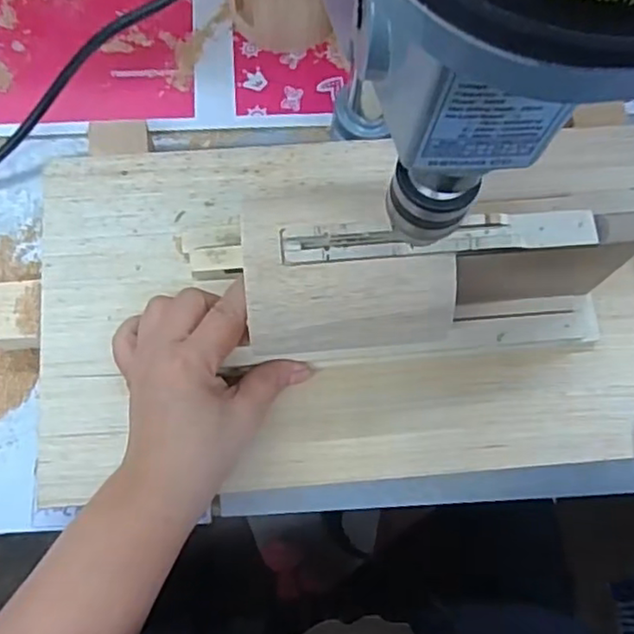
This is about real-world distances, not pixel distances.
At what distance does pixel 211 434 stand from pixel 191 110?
0.248 meters

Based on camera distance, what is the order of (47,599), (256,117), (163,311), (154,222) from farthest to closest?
(256,117)
(154,222)
(163,311)
(47,599)

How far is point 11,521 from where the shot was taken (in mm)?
365

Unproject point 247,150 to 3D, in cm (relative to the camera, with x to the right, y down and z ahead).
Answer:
(-4.4, -10.3, 40.9)

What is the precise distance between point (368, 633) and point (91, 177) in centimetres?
32.9

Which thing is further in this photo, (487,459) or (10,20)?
(10,20)

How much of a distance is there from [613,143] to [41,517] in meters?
0.424

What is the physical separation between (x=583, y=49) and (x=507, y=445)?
276 mm

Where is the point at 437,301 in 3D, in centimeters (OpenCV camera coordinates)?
(5.7, -0.6, 30.4)

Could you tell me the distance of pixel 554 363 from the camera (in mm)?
355

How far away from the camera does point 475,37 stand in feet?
0.389

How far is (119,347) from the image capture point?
345 millimetres

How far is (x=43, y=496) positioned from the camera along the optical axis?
1.118 ft

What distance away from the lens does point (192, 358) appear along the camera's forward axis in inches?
11.90

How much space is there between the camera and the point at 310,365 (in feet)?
1.176

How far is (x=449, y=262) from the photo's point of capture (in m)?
0.299

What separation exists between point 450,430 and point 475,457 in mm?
20

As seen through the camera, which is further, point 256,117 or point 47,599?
point 256,117

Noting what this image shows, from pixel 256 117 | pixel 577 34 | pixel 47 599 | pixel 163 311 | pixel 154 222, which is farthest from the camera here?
pixel 256 117

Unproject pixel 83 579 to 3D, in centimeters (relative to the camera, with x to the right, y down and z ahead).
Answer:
(-10.4, 11.7, 27.7)

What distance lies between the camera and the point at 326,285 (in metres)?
0.295

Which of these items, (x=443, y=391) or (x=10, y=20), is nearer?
(x=443, y=391)
